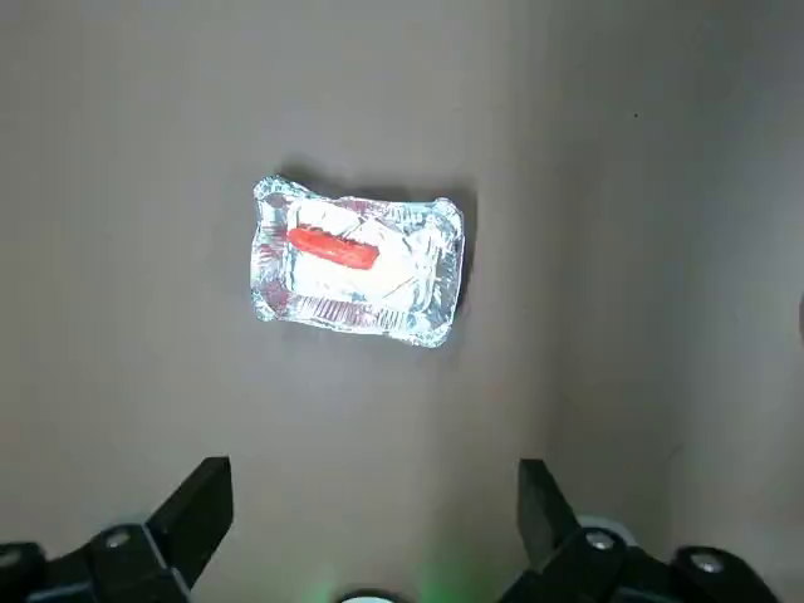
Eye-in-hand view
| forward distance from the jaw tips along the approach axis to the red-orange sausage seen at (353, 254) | 389 mm |
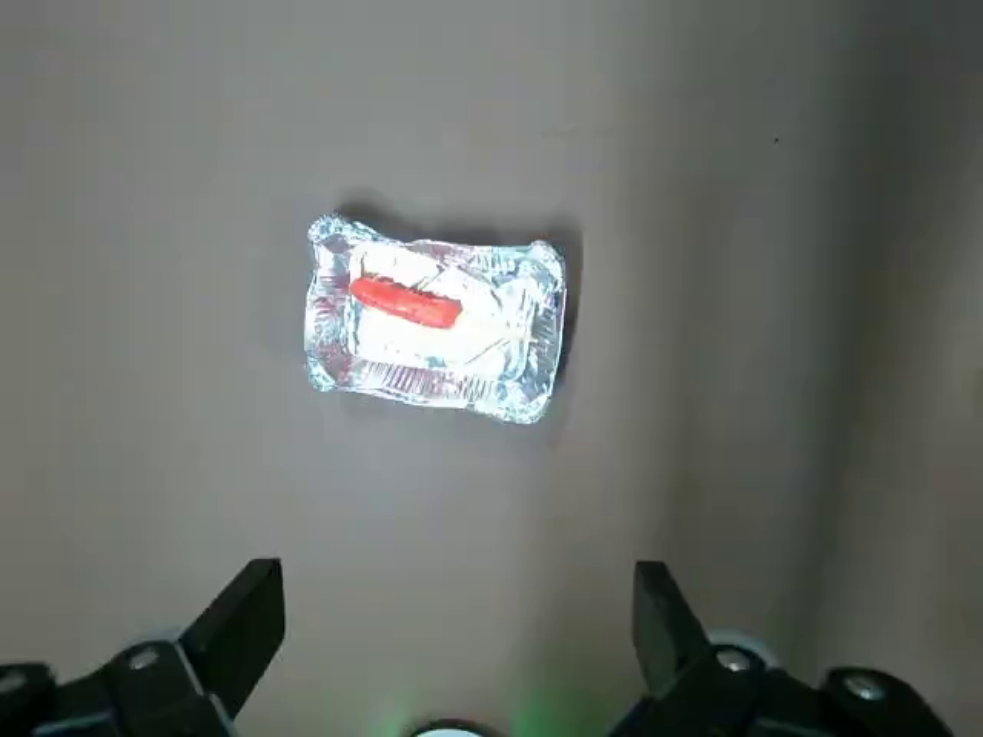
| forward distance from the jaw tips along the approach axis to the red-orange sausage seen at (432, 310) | 389 mm |
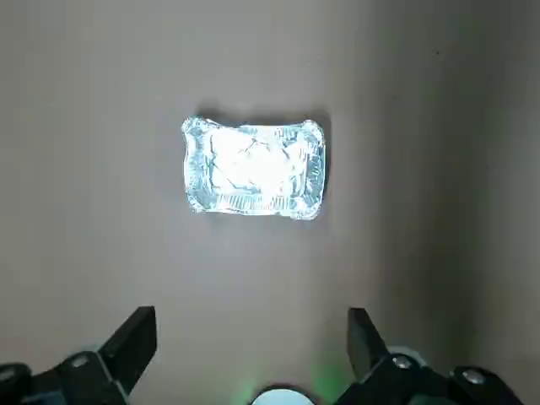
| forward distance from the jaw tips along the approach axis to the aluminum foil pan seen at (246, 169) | 413 mm |
